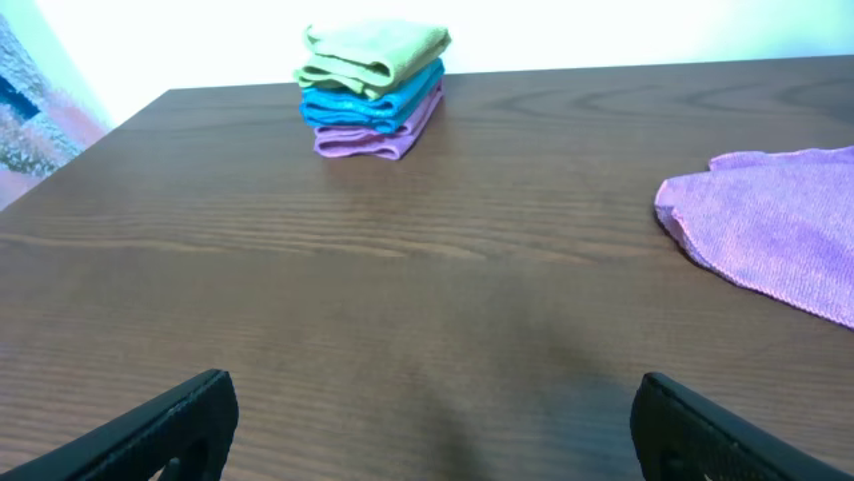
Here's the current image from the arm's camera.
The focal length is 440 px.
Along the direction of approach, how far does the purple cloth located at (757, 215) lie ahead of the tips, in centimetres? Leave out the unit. 20.9
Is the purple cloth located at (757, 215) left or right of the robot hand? right
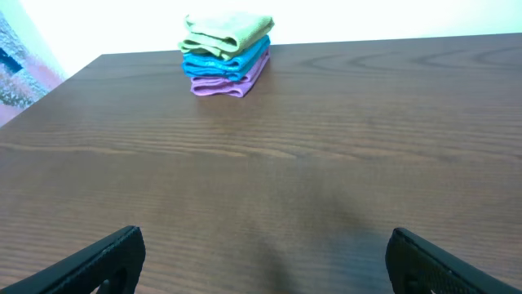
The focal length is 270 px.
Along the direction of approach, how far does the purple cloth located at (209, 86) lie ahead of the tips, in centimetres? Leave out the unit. 37.9
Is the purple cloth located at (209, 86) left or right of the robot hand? left
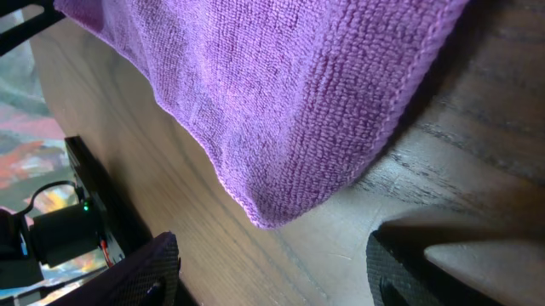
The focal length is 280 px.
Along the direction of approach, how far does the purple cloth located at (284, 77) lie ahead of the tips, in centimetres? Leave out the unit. 3.1
